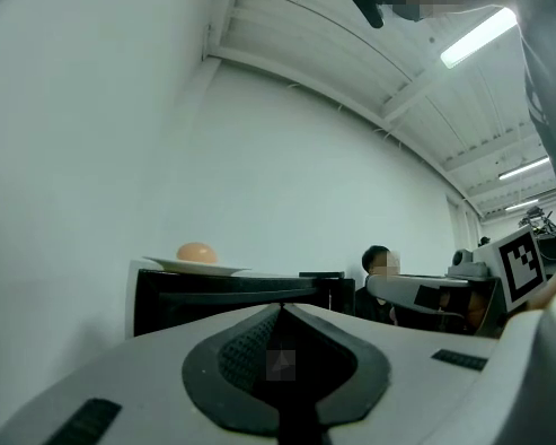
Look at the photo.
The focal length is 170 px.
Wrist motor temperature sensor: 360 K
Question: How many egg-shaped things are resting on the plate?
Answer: There is one egg-shaped thing on the plate.

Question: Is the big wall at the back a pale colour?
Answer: Yes, it's pale.

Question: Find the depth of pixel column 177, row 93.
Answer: 85.0 cm

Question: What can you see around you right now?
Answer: I can see an orange-brown egg-shaped object on a white plate, a black box-like object, a person with dark hair, a black-and-white square marker and lit ceiling lights.

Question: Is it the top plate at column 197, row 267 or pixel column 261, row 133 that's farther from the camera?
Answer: pixel column 261, row 133

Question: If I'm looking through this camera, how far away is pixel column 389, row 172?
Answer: 160.3 cm

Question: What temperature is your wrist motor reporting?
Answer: My wrist motor is reporting 360 K.

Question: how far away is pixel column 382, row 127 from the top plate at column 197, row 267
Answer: 222.5 cm

